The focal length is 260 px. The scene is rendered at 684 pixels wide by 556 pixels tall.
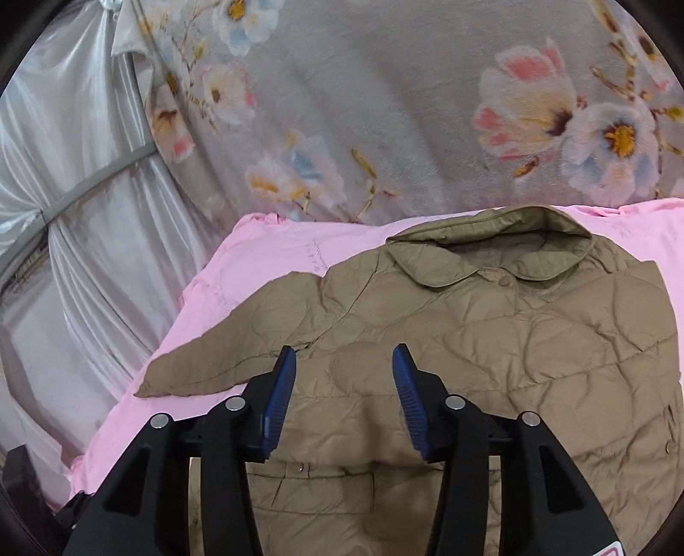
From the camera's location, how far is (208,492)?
1.61 inches

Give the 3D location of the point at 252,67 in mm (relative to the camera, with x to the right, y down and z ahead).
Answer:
(-170, -406, 341)

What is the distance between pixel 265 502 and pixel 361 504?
92 millimetres

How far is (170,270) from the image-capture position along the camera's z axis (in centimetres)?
56.2

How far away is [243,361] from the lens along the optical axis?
342mm

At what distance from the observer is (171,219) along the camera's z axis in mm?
551

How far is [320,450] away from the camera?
201 millimetres

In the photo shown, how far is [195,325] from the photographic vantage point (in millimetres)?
487

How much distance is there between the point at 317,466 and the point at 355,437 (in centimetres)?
4.3

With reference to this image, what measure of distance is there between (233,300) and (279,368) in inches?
16.73

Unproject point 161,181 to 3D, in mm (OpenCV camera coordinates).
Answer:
(-451, -260, 502)

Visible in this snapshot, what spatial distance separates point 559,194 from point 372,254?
1.139ft

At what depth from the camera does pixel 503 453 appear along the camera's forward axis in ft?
0.201

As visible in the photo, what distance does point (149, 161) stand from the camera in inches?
18.35

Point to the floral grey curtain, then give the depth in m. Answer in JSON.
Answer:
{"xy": [385, 107], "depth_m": 0.338}

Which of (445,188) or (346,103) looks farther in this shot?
(445,188)

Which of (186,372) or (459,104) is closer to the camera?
(459,104)

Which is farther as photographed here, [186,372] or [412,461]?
[186,372]
